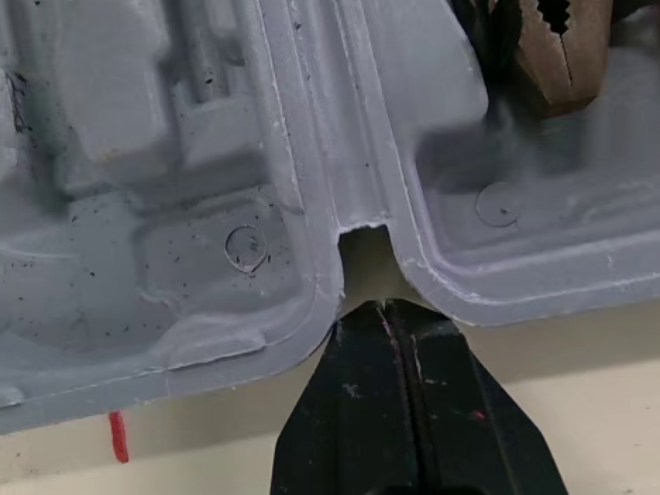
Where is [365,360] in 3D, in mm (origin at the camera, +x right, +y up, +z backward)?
(5, -16, -76)

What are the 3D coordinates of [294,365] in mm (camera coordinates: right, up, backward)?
(-5, -18, -85)

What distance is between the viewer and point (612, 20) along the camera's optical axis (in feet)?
0.317

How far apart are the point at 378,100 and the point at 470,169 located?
0.022 m

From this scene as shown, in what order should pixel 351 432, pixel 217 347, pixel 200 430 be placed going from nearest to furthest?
1. pixel 351 432
2. pixel 217 347
3. pixel 200 430

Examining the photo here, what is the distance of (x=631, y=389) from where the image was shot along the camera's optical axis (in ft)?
0.300

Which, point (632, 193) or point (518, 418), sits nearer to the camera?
point (518, 418)

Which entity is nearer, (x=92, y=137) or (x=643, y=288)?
(x=643, y=288)

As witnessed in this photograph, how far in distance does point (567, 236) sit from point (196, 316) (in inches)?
2.56

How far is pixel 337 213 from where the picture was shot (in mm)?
87

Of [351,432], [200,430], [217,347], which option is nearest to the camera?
[351,432]

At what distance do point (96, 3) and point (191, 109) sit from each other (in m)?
0.025

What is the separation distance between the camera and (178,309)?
0.104m

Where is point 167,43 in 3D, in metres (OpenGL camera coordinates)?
(-0.029, 0.036, -0.100)

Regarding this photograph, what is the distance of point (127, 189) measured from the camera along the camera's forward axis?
0.103 metres

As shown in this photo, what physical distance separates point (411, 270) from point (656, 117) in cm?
5.4

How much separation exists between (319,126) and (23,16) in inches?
2.60

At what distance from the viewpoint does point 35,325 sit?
108 millimetres

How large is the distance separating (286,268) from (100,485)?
0.058 metres

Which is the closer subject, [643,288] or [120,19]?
[643,288]

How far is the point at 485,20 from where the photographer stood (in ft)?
0.309

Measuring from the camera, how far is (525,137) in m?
0.100

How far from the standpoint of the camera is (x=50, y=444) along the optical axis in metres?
0.111
